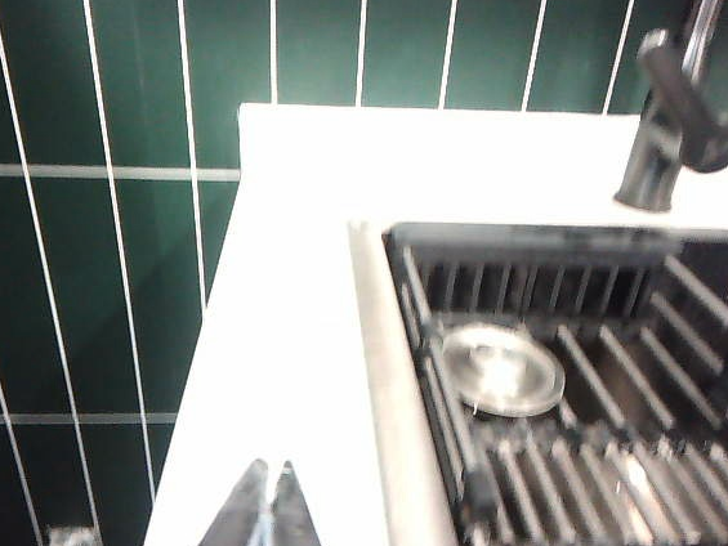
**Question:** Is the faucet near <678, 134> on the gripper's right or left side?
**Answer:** Right.

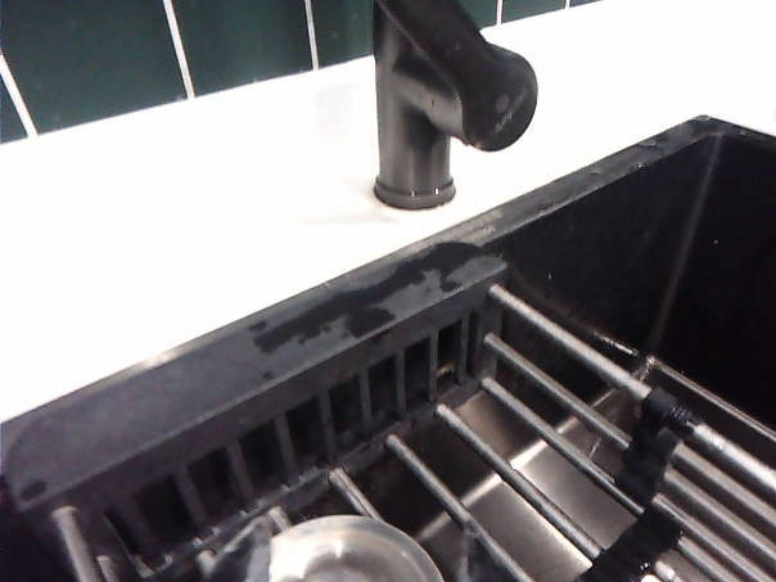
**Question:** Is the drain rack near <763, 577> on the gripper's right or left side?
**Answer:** Right.

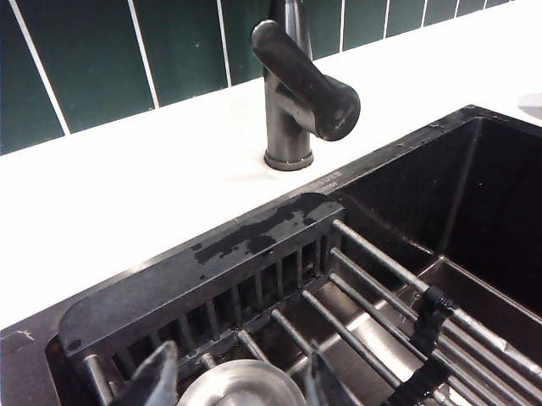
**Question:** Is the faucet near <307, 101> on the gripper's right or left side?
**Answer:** Right.

